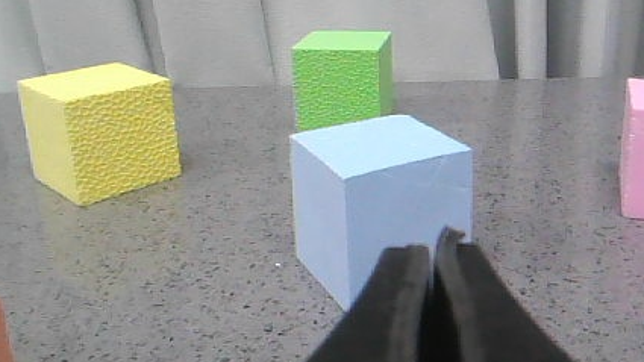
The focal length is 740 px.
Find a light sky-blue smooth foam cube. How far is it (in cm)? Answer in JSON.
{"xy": [379, 184], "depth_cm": 29.2}
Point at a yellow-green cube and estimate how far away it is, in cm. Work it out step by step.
Position in the image: (100, 124)
Opposite edges: (30, 146), (173, 120)
Apparent size = √((173 - 30)² + (146 - 120)²) = 145 px
Real size ≈ 8.1 cm
Depth = focal length · real size / apparent size = 740 · 8.1 / 145 = 41.3 cm
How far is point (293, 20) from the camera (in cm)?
63.5
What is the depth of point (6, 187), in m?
0.431
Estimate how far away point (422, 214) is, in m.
0.306
